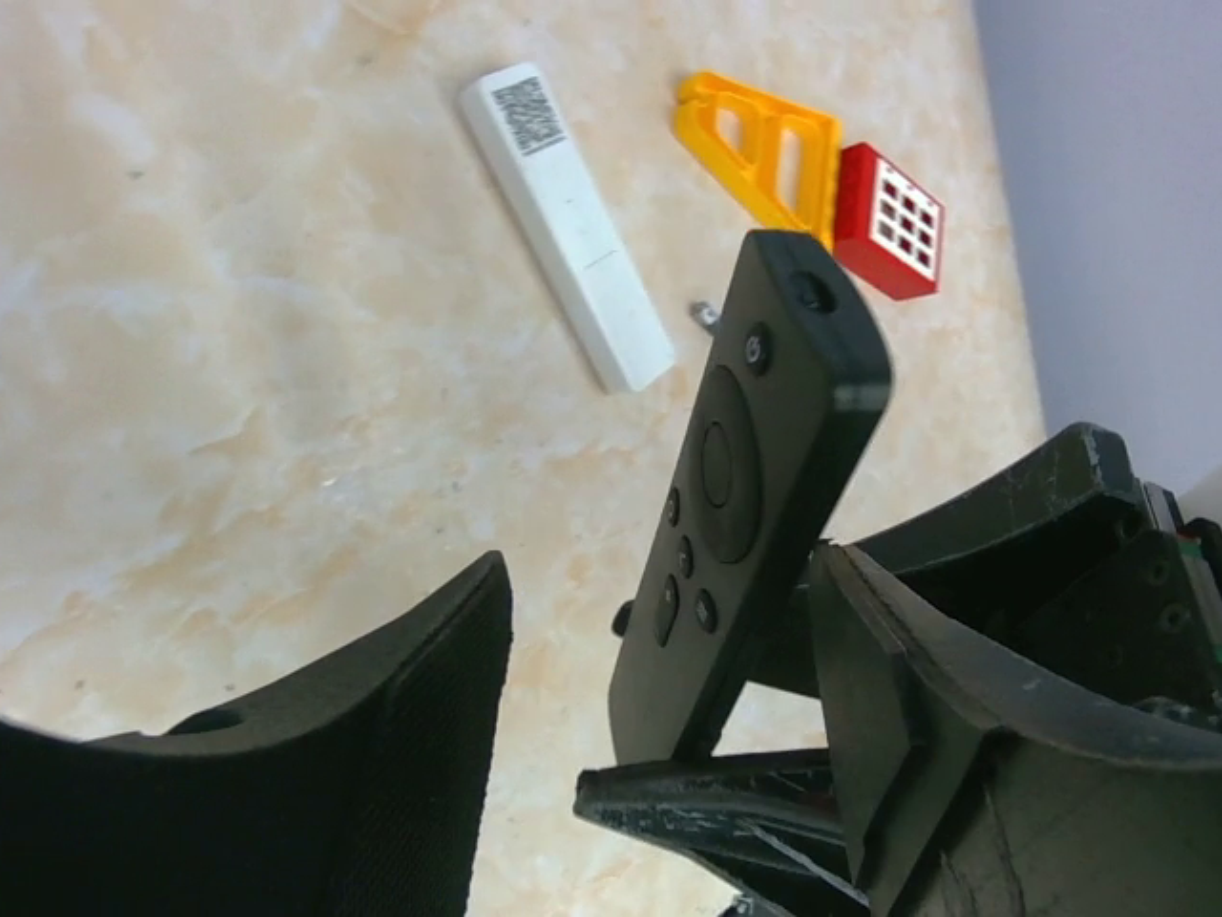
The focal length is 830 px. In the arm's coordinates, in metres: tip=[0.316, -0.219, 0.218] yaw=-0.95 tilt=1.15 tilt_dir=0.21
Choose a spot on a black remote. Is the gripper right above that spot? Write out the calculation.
Black remote: at (743, 488)
Going straight down, the gripper lands at: (672, 565)
Offset right in the picture ≈ -0.008 m, after correcting for the viewing angle (in raw pixels, the point is right of the landing spot)
Offset up in the picture ≈ 0.012 m
Picture right, in the arm's axes = (cos(yaw), sin(yaw)) = (cos(-0.95), sin(-0.95)) = (0.582, -0.813)
Picture up, in the arm's axes = (-sin(yaw), cos(yaw)) = (0.813, 0.582)
Move = offset right × picture right + offset up × picture up = -0.008 × (0.582, -0.813) + 0.012 × (0.813, 0.582) = (0.005, 0.013) m
New position = tip + move = (0.316, -0.219) + (0.005, 0.013) = (0.321, -0.206) m
Distance to move = √(0.005² + 0.013²) = 0.014 m
Lined up (within 0.02 m)? 0.014 < 0.02, so yes
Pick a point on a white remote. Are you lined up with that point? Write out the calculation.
White remote: at (566, 226)
Going straight down, the gripper lands at: (672, 565)
Offset right in the picture ≈ 0.096 m, after correcting for the viewing angle (in raw pixels, the point is left of the landing spot)
Offset up in the picture ≈ 0.146 m
Picture right, in the arm's axes = (cos(yaw), sin(yaw)) = (cos(-0.95), sin(-0.95)) = (0.582, -0.813)
Picture up, in the arm's axes = (-sin(yaw), cos(yaw)) = (0.813, 0.582)
Move = offset right × picture right + offset up × picture up = 0.096 × (0.582, -0.813) + 0.146 × (0.813, 0.582) = (0.175, 0.007) m
New position = tip + move = (0.316, -0.219) + (0.175, 0.007) = (0.491, -0.212) m
Distance to move = √(0.175² + 0.007²) = 0.175 m
Lined up (within 0.02 m)? 0.175 ≥ 0.02, so no
